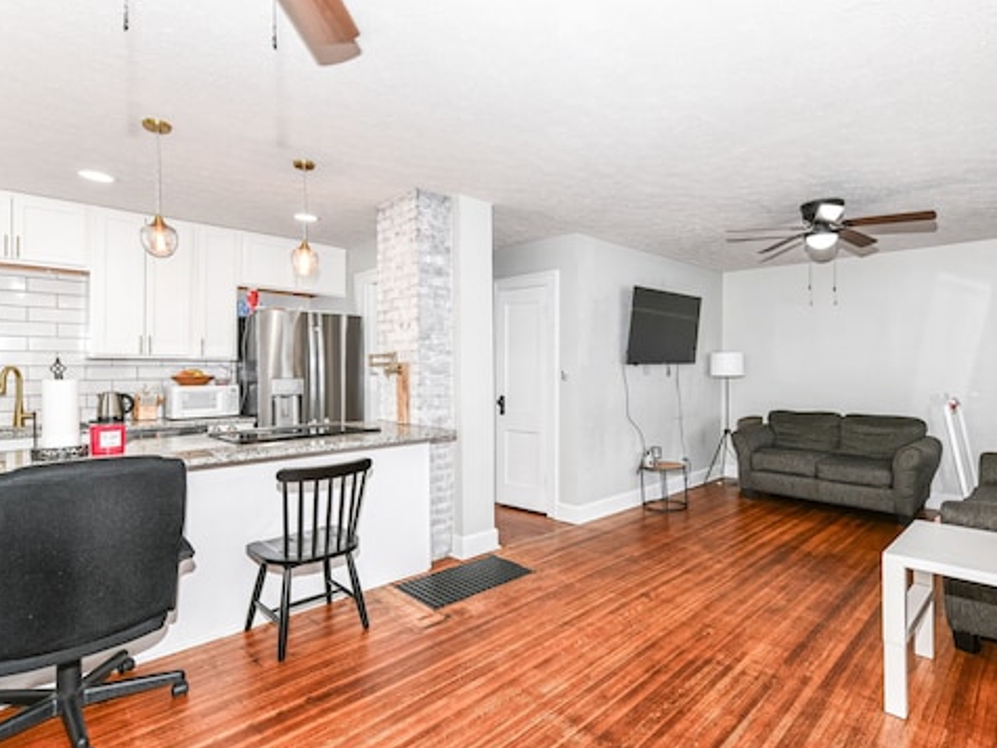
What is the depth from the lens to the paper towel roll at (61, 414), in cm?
252.9
